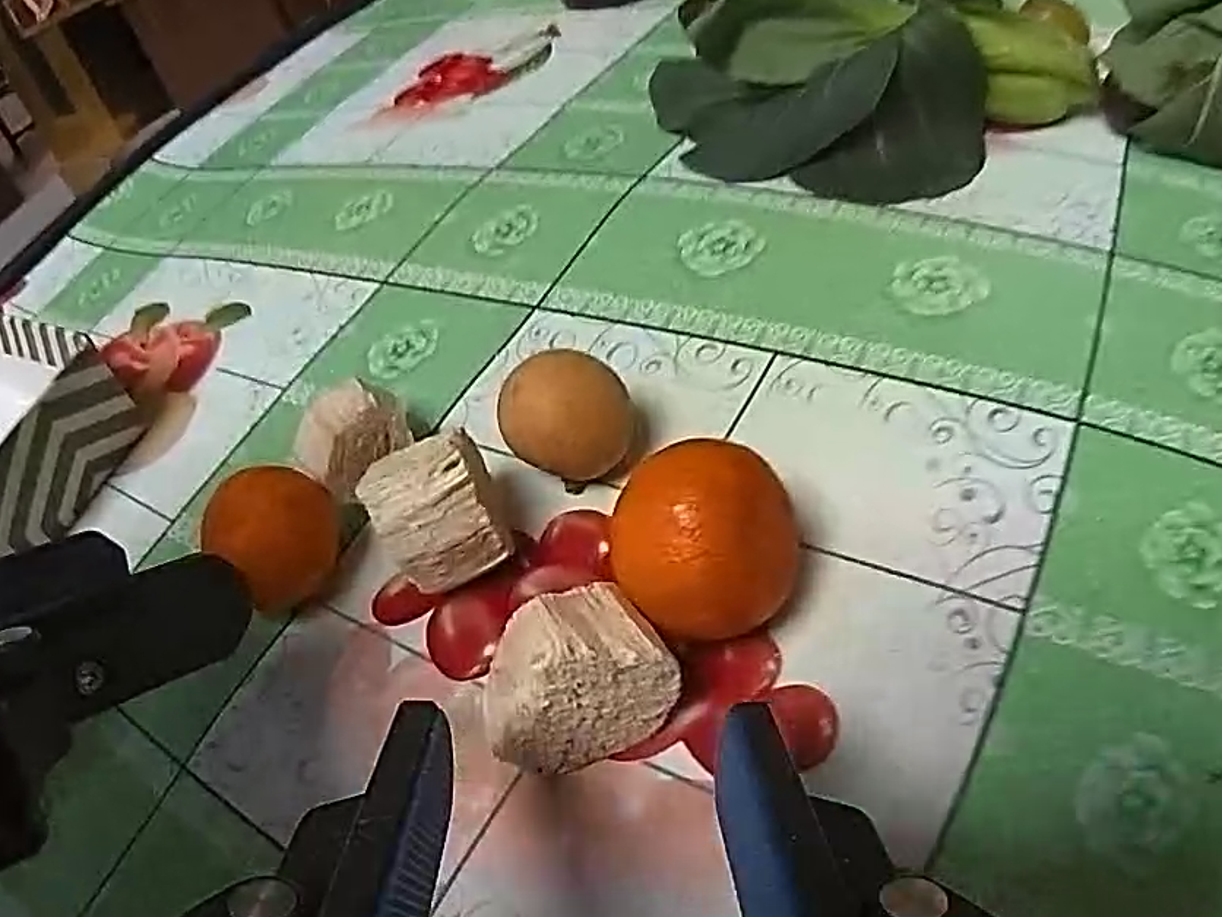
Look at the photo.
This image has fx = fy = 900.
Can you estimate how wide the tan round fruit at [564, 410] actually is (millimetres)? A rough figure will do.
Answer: Around 28 mm.
